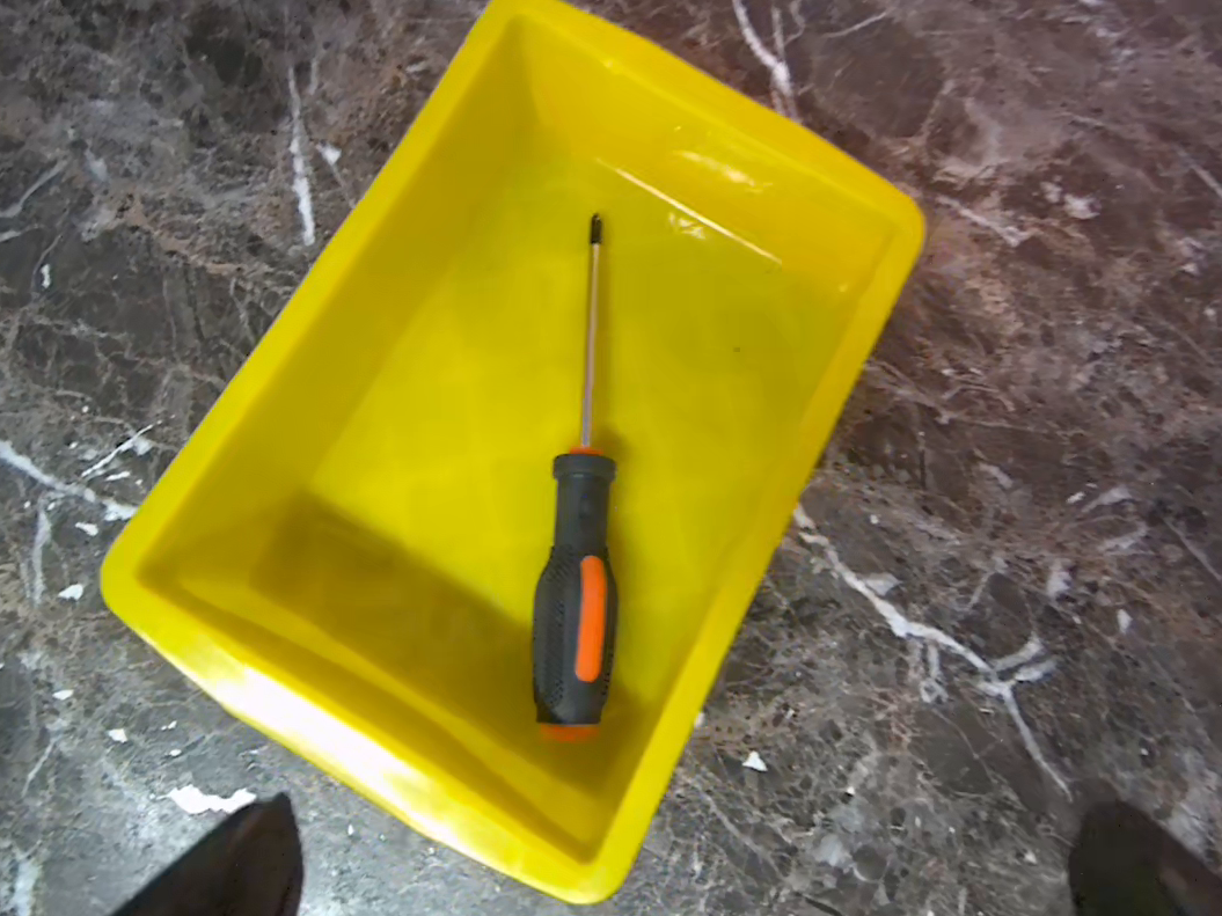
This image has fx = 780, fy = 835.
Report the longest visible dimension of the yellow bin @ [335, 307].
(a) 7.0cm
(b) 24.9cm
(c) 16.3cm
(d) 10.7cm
(b) 24.9cm
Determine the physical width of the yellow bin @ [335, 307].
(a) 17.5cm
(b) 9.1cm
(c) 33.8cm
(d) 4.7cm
(a) 17.5cm
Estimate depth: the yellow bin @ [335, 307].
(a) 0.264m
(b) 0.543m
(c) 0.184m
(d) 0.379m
(a) 0.264m
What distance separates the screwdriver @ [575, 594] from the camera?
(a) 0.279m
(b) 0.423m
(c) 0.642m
(a) 0.279m
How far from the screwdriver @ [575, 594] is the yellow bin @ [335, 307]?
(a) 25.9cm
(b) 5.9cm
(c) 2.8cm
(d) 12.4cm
(d) 12.4cm
